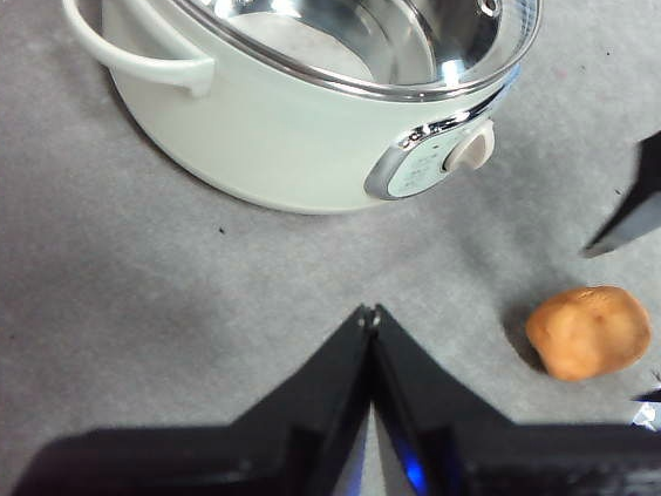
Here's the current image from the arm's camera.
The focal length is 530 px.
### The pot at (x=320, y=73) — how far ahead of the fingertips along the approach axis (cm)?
13.7 centimetres.

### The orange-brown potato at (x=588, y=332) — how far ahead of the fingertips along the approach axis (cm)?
19.2 centimetres.

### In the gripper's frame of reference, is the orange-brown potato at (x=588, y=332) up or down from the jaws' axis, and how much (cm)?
12.1 centimetres down.

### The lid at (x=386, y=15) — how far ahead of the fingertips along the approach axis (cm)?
34.4 centimetres.

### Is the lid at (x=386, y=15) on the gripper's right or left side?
Right.

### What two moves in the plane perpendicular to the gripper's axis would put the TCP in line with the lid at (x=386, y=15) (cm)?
1.2 centimetres right and 7.1 centimetres up.

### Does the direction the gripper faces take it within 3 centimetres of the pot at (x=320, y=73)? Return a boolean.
False

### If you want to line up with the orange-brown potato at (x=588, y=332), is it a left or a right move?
Right.

